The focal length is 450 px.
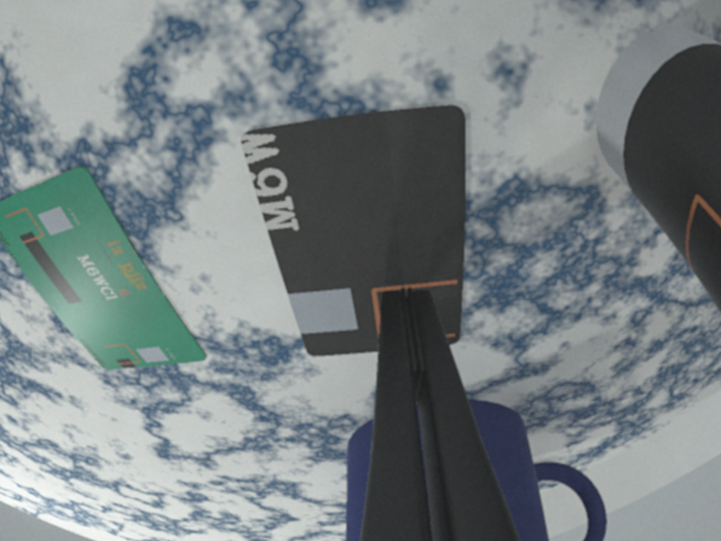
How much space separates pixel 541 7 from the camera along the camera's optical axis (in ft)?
0.266

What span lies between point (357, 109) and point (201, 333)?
0.096 metres

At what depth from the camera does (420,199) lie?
0.114 meters

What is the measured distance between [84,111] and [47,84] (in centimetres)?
1.3

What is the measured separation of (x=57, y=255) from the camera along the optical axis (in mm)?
124

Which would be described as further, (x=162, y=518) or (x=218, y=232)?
(x=162, y=518)

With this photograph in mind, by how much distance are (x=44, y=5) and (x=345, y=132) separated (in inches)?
3.26

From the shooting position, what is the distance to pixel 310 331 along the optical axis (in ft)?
0.484

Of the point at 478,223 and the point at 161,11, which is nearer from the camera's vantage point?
the point at 161,11

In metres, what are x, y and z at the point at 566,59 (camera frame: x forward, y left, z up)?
(0.089, -0.049, 0.049)

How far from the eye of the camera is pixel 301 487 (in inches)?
9.67

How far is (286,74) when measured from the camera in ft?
0.303

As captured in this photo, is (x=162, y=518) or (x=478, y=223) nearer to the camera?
(x=478, y=223)

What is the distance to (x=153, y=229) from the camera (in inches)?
4.71

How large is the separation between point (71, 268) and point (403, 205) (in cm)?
11.0

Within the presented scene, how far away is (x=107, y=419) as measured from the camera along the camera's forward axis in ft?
0.651

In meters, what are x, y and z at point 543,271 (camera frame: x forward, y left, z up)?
(0.132, -0.058, 0.000)
